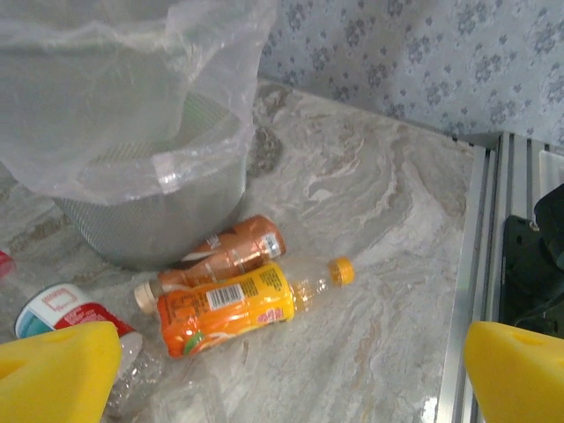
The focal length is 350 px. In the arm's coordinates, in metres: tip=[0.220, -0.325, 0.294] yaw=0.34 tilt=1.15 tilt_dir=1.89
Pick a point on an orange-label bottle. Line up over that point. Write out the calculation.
Orange-label bottle: at (225, 308)
Spot straight below the gripper: below the image
Gap right in the image ≈ -0.050 m
Gap up in the image ≈ 0.106 m
Image right, in the arm's axes = (cos(yaw), sin(yaw)) = (cos(0.34), sin(0.34)) = (0.943, 0.333)
Image up, in the arm's axes = (-sin(yaw), cos(yaw)) = (-0.333, 0.943)
Move = gap right × image right + gap up × image up = -0.050 × (0.943, 0.333) + 0.106 × (-0.333, 0.943) = (-0.082, 0.083) m
Goal = tip + move = (0.220, -0.325) + (-0.082, 0.083) = (0.138, -0.242) m
Distance to move = √((-0.082)² + 0.083²) = 0.117 m
Lined up before the move (within 0.02 m)? 0.117 ≥ 0.02, so no
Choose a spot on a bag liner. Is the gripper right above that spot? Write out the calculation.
Bag liner: at (176, 53)
Spot straight below the gripper: below the image
Gap right in the image ≈ -0.063 m
Gap up in the image ≈ 0.153 m
Image right, in the arm's axes = (cos(yaw), sin(yaw)) = (cos(0.34), sin(0.34)) = (0.943, 0.333)
Image up, in the arm's axes = (-sin(yaw), cos(yaw)) = (-0.333, 0.943)
Move = gap right × image right + gap up × image up = -0.063 × (0.943, 0.333) + 0.153 × (-0.333, 0.943) = (-0.110, 0.123) m
Goal = tip + move = (0.220, -0.325) + (-0.110, 0.123) = (0.110, -0.202) m
Distance to move = √((-0.110)² + 0.123²) = 0.165 m
Lined up (within 0.02 m)? 0.165 ≥ 0.02, so no
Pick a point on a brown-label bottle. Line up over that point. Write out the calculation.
Brown-label bottle: at (238, 251)
Spot straight below the gripper: below the image
Gap right in the image ≈ -0.044 m
Gap up in the image ≈ 0.170 m
Image right, in the arm's axes = (cos(yaw), sin(yaw)) = (cos(0.34), sin(0.34)) = (0.943, 0.333)
Image up, in the arm's axes = (-sin(yaw), cos(yaw)) = (-0.333, 0.943)
Move = gap right × image right + gap up × image up = -0.044 × (0.943, 0.333) + 0.170 × (-0.333, 0.943) = (-0.098, 0.146) m
Goal = tip + move = (0.220, -0.325) + (-0.098, 0.146) = (0.122, -0.179) m
Distance to move = √((-0.098)² + 0.146²) = 0.176 m
Lined up before the move (within 0.02 m)? 0.176 ≥ 0.02, so no
